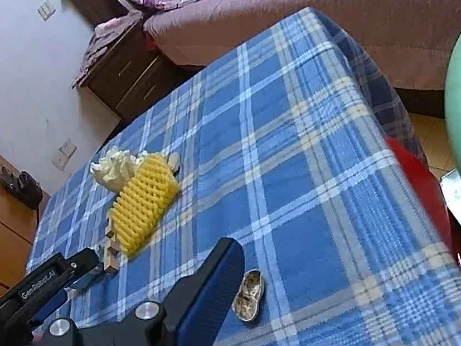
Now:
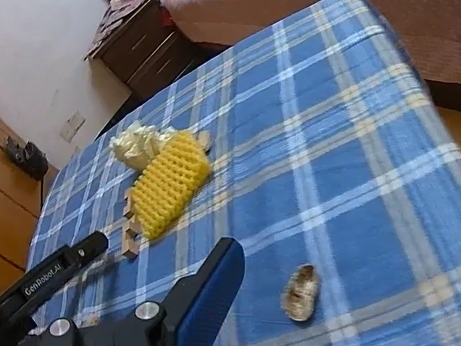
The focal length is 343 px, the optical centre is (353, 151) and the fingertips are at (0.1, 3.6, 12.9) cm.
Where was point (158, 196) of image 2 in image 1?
[133, 215]
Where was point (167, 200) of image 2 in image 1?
[141, 218]
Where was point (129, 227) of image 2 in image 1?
[110, 245]
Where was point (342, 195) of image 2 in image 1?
[287, 205]
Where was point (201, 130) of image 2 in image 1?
[172, 152]
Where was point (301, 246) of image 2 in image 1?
[252, 254]
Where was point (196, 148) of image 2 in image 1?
[165, 169]
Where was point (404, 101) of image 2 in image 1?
[346, 113]
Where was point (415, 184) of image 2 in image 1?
[350, 191]
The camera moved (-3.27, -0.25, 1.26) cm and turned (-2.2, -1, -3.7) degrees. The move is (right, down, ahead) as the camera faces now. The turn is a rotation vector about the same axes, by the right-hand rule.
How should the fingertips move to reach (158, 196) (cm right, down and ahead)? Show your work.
In image 1: (133, 215)
Lens distortion: too large to triangulate
Estimated depth ~ 24.0 cm
Right of the camera ~ -15.6 cm
Down from the camera ~ 3.6 cm
Offset = (right, down, depth) - fingertips = (-15.6, 3.6, 24.0) - (0.1, 3.6, 12.9) = (-15.7, 0.0, 11.1) cm
If I closed now, would that point be between the fingertips? no
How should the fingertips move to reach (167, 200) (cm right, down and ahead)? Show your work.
In image 1: (141, 218)
Lens distortion: too large to triangulate
Estimated depth ~ 23.6 cm
Right of the camera ~ -14.4 cm
Down from the camera ~ 3.8 cm
Offset = (right, down, depth) - fingertips = (-14.4, 3.8, 23.6) - (0.1, 3.6, 12.9) = (-14.5, 0.2, 10.7) cm
If I closed now, would that point be between the fingertips? no
